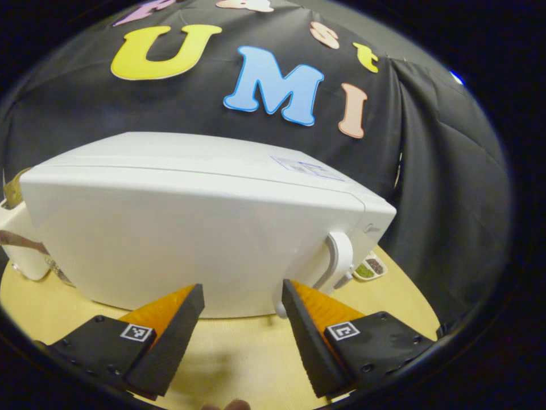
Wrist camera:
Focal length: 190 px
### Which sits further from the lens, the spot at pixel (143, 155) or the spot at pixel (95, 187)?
the spot at pixel (143, 155)

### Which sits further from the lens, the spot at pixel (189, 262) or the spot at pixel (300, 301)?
the spot at pixel (189, 262)

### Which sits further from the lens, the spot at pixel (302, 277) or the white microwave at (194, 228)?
the spot at pixel (302, 277)

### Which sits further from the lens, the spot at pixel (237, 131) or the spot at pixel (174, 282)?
the spot at pixel (237, 131)

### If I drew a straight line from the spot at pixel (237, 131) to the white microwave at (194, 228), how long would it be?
51 cm

